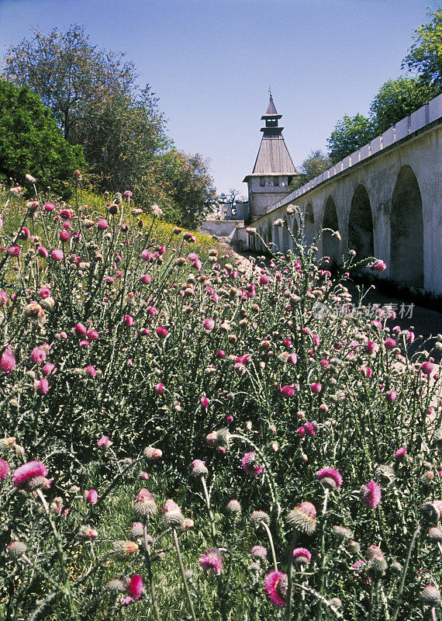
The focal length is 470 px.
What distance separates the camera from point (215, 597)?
1598mm

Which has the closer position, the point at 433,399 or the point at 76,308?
the point at 76,308

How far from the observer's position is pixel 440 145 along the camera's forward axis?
8.47 metres

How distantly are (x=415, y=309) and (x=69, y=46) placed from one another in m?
20.3

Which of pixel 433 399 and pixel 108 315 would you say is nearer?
pixel 108 315

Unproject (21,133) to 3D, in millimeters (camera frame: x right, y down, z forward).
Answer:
(-6149, -5456, 14414)

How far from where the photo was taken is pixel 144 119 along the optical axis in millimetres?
20359

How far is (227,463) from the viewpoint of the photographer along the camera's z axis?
2412 mm

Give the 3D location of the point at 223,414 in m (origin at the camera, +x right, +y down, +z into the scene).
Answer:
(0.01, 0.53, 2.38)

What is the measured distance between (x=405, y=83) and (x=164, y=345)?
35.3 m

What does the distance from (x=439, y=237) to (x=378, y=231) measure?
355cm

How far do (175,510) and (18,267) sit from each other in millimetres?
1586

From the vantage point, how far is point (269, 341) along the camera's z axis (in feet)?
7.86

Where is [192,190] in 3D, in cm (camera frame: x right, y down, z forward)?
(-194, -821, 3206)

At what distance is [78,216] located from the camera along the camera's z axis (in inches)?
114

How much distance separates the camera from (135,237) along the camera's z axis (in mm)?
3031

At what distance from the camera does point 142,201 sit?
20.1m

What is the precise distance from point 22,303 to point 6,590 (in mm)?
1185

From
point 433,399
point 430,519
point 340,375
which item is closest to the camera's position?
point 430,519

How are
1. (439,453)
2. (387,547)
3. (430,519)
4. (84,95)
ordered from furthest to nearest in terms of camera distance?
(84,95), (387,547), (439,453), (430,519)

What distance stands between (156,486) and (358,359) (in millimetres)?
1151

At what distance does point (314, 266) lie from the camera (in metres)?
2.77
